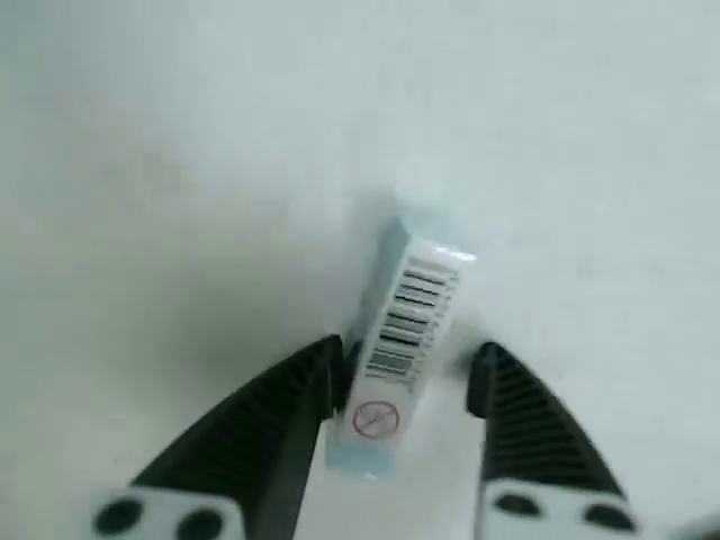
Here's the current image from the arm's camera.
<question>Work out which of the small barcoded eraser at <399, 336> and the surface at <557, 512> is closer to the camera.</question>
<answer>the surface at <557, 512></answer>
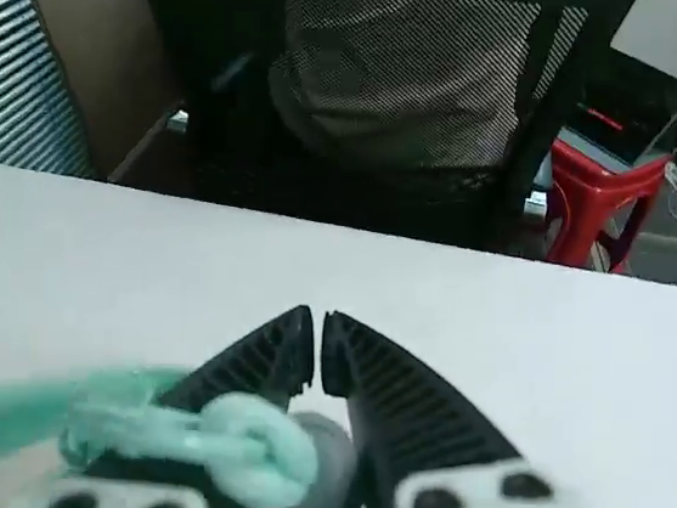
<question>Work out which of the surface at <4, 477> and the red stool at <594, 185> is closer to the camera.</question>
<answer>the surface at <4, 477></answer>
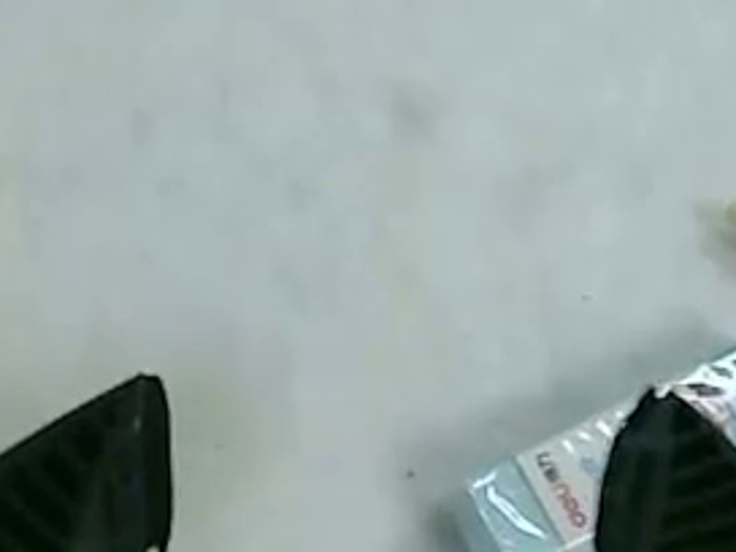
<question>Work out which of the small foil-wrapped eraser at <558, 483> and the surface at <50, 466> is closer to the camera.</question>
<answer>the surface at <50, 466></answer>
